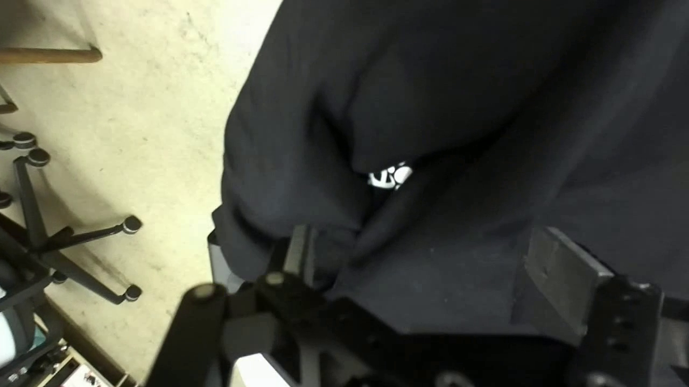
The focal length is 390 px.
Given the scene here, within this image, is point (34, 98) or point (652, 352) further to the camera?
point (34, 98)

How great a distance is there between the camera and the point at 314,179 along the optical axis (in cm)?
18.8

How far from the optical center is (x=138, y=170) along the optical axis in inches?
60.83

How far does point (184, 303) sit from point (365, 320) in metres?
0.047

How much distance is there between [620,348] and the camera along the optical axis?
83 mm

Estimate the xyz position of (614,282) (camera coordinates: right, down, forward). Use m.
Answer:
(0.080, 0.027, 0.117)

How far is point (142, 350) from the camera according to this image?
227.8 cm

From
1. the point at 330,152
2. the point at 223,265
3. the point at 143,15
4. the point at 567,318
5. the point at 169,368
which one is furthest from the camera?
the point at 143,15

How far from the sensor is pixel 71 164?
164.5cm

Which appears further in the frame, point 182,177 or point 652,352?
point 182,177

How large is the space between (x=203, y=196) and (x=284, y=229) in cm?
138.5

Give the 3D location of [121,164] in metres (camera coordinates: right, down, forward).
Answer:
(-0.875, -0.113, 1.556)

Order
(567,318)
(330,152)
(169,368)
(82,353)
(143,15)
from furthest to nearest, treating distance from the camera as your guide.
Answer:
(82,353)
(143,15)
(330,152)
(567,318)
(169,368)

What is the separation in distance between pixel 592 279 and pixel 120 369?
9.788 ft

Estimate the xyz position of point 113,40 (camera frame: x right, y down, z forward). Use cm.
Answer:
(-74.6, -49.8, 128.3)

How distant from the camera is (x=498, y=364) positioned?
86 millimetres

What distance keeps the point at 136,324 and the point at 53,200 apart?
0.791 metres

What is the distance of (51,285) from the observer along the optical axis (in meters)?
2.215

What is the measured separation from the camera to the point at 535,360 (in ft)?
0.287

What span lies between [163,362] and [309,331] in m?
0.032

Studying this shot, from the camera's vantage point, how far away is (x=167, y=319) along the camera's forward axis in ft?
6.633

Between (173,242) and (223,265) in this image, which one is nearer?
(223,265)

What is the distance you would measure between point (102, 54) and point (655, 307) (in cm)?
158.7
